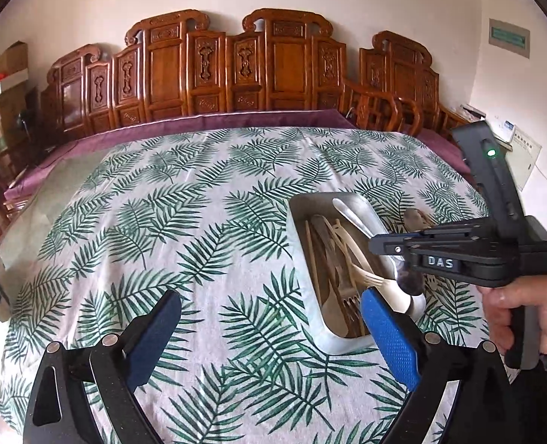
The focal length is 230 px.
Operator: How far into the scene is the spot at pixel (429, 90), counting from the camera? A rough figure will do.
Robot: 119 cm.
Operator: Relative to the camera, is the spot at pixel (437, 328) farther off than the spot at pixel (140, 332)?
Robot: Yes.
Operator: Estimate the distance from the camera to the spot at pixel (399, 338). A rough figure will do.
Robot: 7 cm.
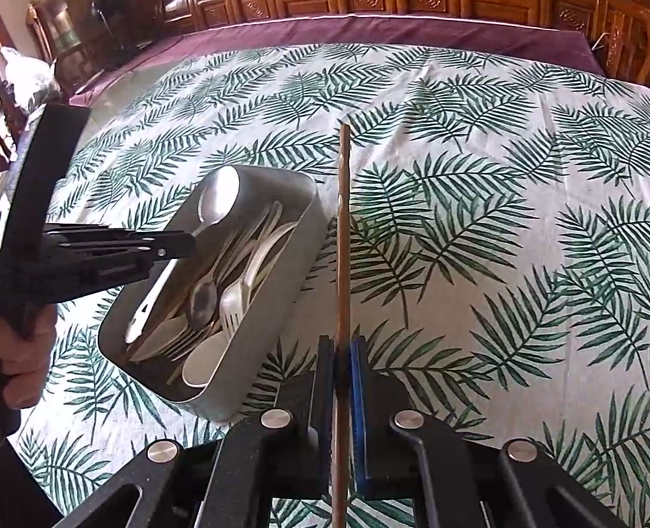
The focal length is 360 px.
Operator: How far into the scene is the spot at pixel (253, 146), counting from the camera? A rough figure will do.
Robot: 44 cm.
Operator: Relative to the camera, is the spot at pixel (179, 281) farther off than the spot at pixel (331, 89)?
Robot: No.
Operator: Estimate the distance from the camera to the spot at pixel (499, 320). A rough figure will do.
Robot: 25 cm.
